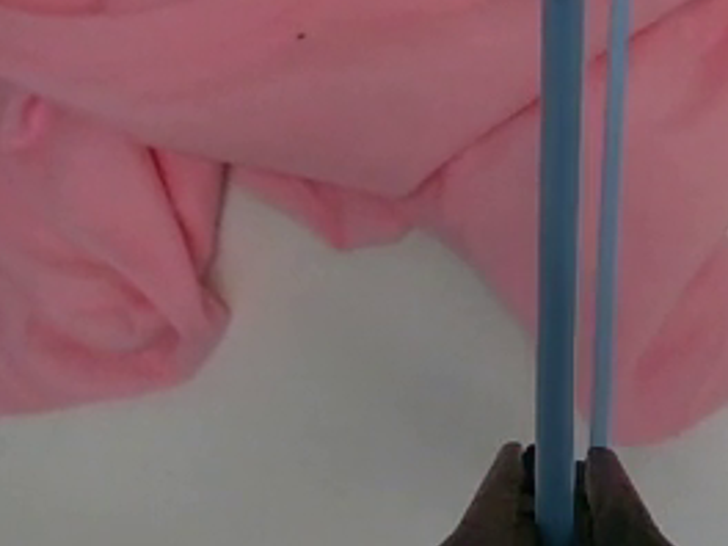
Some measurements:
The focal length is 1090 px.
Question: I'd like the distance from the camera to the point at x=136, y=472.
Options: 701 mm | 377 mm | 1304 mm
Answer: 377 mm

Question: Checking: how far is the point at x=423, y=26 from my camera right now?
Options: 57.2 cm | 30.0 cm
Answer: 30.0 cm

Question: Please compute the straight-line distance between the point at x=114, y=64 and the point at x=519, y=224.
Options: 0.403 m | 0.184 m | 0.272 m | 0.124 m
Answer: 0.124 m

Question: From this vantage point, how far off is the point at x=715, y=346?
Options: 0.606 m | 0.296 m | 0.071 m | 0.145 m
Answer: 0.296 m

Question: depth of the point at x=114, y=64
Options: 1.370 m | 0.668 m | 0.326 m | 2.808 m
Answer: 0.326 m

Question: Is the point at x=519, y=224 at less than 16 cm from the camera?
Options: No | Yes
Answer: No

